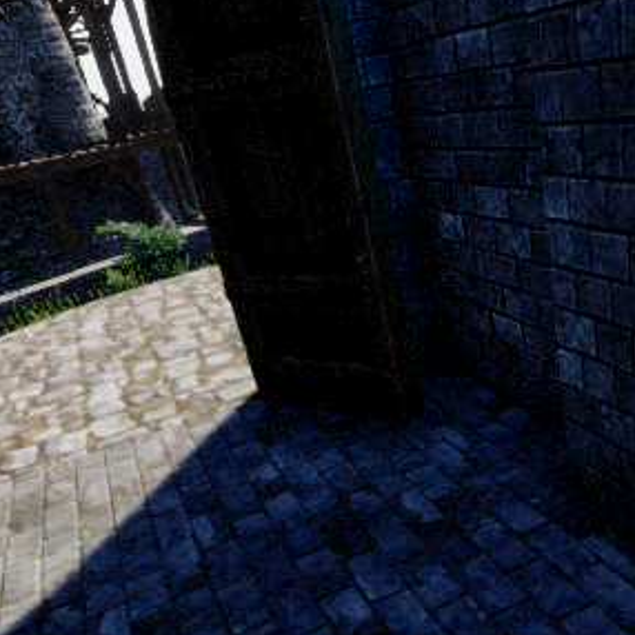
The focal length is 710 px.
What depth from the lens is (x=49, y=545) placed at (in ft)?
13.4

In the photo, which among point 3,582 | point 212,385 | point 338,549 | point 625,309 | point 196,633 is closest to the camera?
point 625,309

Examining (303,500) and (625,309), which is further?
(303,500)

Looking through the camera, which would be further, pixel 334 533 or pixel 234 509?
pixel 234 509

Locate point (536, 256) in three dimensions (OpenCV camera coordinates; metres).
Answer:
(1.16, -0.31, 3.70)

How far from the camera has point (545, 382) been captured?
393cm

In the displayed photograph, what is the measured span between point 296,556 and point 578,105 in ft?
7.56

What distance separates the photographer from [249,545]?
3.56m

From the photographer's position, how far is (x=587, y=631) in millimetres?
2362

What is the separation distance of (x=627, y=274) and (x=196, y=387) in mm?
4219

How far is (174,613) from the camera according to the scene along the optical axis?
3.17 meters

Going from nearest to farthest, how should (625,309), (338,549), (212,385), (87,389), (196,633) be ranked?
(625,309) < (196,633) < (338,549) < (212,385) < (87,389)

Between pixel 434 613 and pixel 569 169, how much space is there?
1843 mm

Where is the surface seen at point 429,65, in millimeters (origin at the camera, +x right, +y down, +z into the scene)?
(679, -1389, 4324)

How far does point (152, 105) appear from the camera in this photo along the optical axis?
45.1 metres

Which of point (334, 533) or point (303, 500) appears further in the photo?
point (303, 500)

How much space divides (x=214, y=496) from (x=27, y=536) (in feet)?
3.44

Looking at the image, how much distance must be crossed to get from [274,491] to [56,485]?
5.28ft

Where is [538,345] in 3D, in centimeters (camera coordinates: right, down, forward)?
(125, 16, 390)

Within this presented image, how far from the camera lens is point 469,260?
4.47 metres

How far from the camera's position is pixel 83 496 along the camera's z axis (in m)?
4.58

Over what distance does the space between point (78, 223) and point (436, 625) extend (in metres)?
27.3

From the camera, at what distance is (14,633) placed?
11.0 ft
